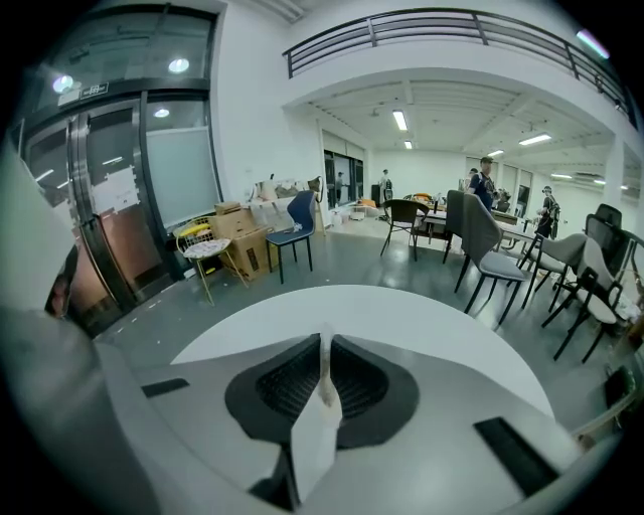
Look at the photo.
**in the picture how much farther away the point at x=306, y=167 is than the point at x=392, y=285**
Relative to the point at x=392, y=285, the point at x=306, y=167 is further back by 5.3 feet.

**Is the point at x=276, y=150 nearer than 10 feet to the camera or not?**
Yes.

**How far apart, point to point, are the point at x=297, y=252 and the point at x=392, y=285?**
Measured point to point, the point at x=297, y=252 and the point at x=392, y=285 are 4.4 feet apart.

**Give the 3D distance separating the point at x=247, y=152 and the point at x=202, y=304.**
The direct distance between the point at x=247, y=152 and the point at x=202, y=304 works out to 6.9 feet.

